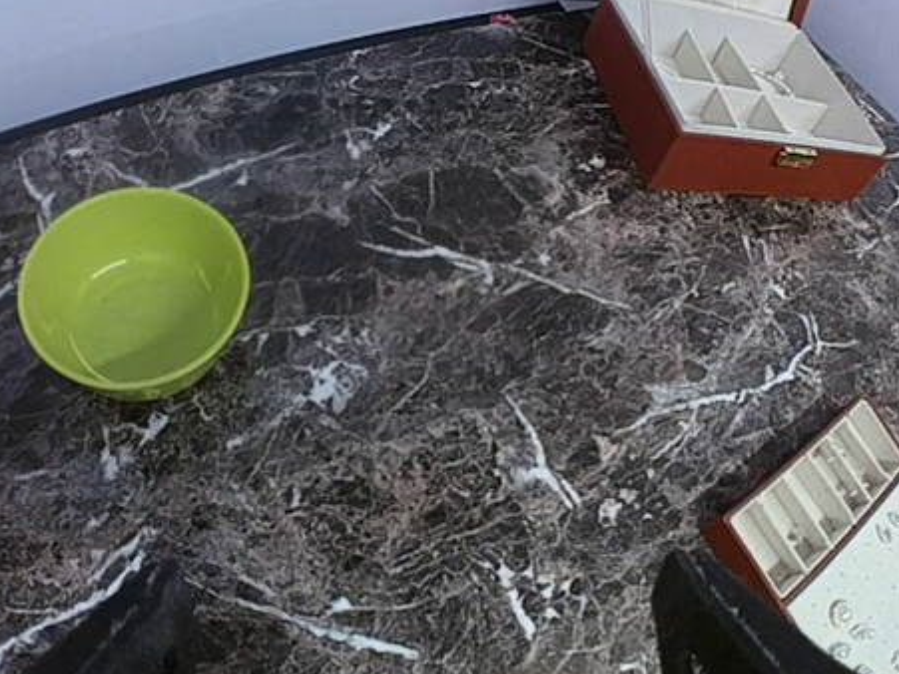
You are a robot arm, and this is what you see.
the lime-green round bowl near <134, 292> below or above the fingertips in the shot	Above.
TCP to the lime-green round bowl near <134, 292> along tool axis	23.5cm.
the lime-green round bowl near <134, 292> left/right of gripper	Left.
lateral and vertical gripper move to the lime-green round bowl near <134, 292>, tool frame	15.0cm left, 7.8cm down.
